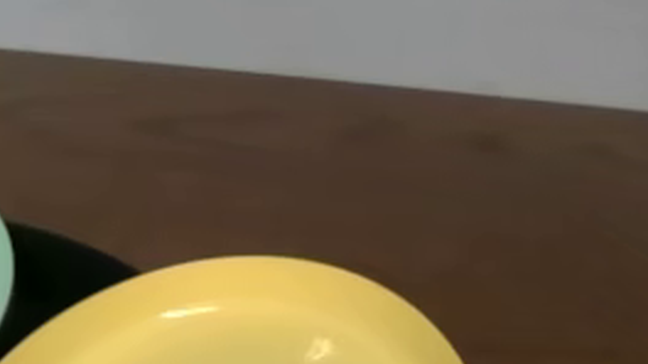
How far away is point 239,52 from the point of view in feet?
2.04

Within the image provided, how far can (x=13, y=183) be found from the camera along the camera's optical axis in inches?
17.94

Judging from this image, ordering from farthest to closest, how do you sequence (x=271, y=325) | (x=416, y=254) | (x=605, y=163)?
(x=605, y=163)
(x=416, y=254)
(x=271, y=325)

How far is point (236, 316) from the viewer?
1.020 ft

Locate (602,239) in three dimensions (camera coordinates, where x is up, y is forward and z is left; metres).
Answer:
(-0.033, 0.470, -0.158)

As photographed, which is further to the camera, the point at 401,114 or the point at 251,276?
the point at 401,114

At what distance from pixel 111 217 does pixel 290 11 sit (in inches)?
9.53

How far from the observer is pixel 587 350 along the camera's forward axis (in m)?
0.38

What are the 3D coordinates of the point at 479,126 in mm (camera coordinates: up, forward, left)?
(40, 588, -111)

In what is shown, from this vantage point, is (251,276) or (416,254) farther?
(416,254)

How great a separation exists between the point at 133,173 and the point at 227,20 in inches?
7.08

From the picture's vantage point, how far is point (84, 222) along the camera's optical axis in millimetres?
429

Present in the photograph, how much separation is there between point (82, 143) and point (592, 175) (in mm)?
333

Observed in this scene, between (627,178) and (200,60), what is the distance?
0.32 m

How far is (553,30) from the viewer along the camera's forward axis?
60.9 cm

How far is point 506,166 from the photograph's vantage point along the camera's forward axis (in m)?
0.54

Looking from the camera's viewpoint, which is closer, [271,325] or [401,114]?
[271,325]

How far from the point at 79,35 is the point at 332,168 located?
9.76 inches

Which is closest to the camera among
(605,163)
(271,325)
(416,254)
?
(271,325)

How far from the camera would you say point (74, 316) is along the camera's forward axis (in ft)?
0.99

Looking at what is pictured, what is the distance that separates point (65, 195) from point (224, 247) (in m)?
0.10

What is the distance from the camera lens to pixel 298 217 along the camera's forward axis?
45.7 cm

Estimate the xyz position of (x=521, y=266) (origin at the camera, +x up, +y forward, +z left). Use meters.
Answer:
(-0.045, 0.437, -0.105)
